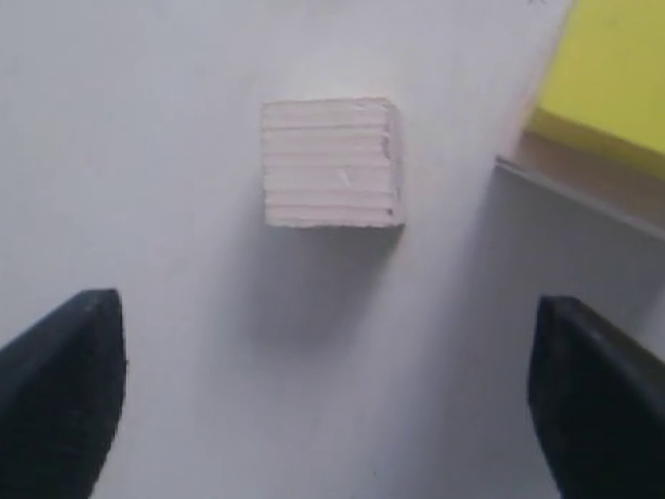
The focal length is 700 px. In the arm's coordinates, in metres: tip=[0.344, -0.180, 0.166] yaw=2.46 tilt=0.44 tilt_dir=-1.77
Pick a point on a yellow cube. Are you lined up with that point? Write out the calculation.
Yellow cube: pixel (662, 84)
Spot straight below the gripper: (425, 245)
Offset right in the picture ≈ 0.063 m
Offset up in the picture ≈ 0.050 m
Picture right, in the arm's axes = (cos(yaw), sin(yaw)) = (cos(2.46), sin(2.46)) = (-0.777, 0.630)
Picture up, in the arm's axes = (-sin(yaw), cos(yaw)) = (-0.630, -0.777)
Move = offset right × picture right + offset up × picture up = 0.063 × (-0.777, 0.630) + 0.050 × (-0.630, -0.777) = (-0.080, 0.001) m
Goal = tip + move = (0.344, -0.180) + (-0.080, 0.001) = (0.264, -0.179) m
Distance to move = √((-0.080)² + 0.001²) = 0.080 m
Lined up (within 0.02 m)? 0.080 ≥ 0.02, so no
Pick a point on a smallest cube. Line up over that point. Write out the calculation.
Smallest cube: pixel (332, 153)
Spot straight below the gripper: (425, 245)
Offset right in the picture ≈ -0.031 m
Offset up in the picture ≈ 0.038 m
Picture right, in the arm's axes = (cos(yaw), sin(yaw)) = (cos(2.46), sin(2.46)) = (-0.777, 0.630)
Picture up, in the arm's axes = (-sin(yaw), cos(yaw)) = (-0.630, -0.777)
Move = offset right × picture right + offset up × picture up = -0.031 × (-0.777, 0.630) + 0.038 × (-0.630, -0.777) = (0.000, -0.049) m
Goal = tip + move = (0.344, -0.180) + (0.000, -0.049) = (0.344, -0.229) m
Distance to move = √(0.000² + (-0.049)²) = 0.049 m
Lined up to begin with (within 0.02 m)? 0.049 ≥ 0.02, so no
